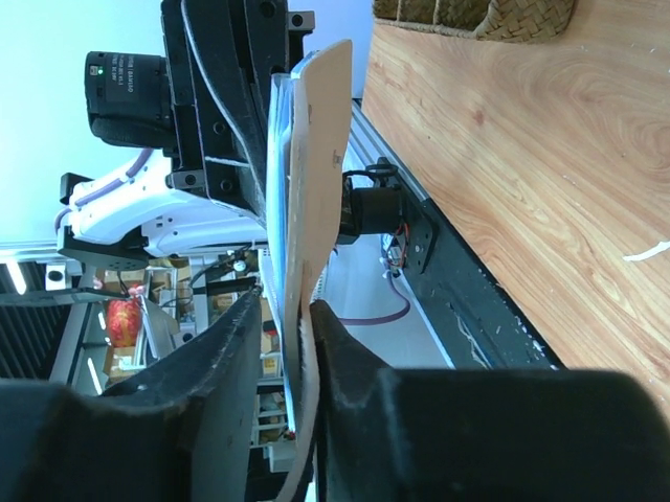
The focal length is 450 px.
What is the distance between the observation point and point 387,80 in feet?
2.137

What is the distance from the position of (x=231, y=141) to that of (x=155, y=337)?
688mm

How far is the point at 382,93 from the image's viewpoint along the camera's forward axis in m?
0.672

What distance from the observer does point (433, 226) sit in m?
0.527

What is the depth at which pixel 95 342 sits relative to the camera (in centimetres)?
411.9

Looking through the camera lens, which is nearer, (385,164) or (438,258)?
(438,258)

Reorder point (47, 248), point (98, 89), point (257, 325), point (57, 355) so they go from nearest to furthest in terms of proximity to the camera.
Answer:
point (257, 325) < point (98, 89) < point (47, 248) < point (57, 355)

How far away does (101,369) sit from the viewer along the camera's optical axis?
4043 millimetres

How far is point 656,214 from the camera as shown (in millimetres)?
272

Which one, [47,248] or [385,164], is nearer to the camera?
[385,164]

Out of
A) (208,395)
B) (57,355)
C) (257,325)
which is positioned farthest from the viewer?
(57,355)

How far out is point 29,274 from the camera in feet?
11.970

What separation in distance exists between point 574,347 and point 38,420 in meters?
0.369

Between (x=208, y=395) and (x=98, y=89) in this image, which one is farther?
(x=98, y=89)

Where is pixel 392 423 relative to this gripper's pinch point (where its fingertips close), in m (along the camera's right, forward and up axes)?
(0.021, -0.116, 0.005)

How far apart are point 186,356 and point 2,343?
427.7 cm

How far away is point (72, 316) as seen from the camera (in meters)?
4.130

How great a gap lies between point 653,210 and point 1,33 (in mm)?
817

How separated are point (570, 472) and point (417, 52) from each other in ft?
1.932

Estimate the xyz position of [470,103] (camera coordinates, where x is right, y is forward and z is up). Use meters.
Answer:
(0.132, 0.450, 0.146)

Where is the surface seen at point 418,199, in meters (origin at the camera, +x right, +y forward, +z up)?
(0.103, 0.572, 0.065)

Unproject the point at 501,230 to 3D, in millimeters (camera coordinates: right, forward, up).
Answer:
(149, 415, 18)

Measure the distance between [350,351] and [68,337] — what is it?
4767mm

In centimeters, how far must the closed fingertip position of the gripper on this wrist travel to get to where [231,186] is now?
10.7

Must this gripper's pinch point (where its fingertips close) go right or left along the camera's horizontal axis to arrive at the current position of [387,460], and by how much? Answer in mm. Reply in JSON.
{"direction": "right", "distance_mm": 21}

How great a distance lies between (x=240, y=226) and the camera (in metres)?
0.553

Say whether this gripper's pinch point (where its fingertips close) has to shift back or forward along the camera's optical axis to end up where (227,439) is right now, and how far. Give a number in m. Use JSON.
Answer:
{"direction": "back", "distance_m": 0.076}
